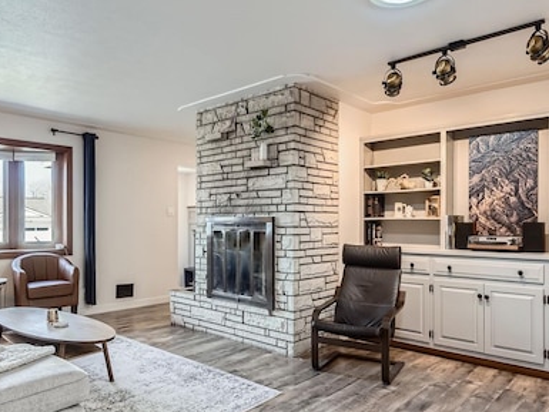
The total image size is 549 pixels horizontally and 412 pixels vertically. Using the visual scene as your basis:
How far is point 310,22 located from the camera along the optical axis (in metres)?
2.81

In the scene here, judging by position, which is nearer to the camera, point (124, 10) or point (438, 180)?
point (124, 10)

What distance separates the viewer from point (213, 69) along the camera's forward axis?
3636 millimetres

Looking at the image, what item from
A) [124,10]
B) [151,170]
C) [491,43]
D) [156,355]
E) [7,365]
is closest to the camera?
[7,365]

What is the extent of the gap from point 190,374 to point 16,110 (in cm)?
366

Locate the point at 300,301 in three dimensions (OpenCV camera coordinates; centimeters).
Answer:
(23, 89, 396)

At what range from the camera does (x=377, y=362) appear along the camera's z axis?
3652 mm

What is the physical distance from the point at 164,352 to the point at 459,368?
257cm

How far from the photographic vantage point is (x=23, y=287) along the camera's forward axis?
4.38 metres

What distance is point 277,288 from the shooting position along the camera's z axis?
404 cm

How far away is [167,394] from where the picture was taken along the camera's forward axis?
9.55 ft

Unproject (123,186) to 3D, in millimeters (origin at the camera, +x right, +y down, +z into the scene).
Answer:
(-2112, -272, 5940)

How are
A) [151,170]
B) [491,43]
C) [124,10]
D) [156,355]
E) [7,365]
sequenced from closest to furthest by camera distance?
[7,365], [124,10], [491,43], [156,355], [151,170]

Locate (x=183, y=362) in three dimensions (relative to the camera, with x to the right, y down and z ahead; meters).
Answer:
(-0.78, 1.33, 3.56)

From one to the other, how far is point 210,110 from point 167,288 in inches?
117

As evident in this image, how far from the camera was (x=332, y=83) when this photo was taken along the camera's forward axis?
3959 mm

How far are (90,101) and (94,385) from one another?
290 centimetres

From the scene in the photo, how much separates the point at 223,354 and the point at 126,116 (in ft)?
9.96

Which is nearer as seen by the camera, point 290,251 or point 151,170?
point 290,251

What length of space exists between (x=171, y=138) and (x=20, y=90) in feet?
8.11

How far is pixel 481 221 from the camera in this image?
4120mm

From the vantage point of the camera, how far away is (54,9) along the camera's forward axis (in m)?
2.60

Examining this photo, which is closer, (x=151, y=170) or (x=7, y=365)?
(x=7, y=365)
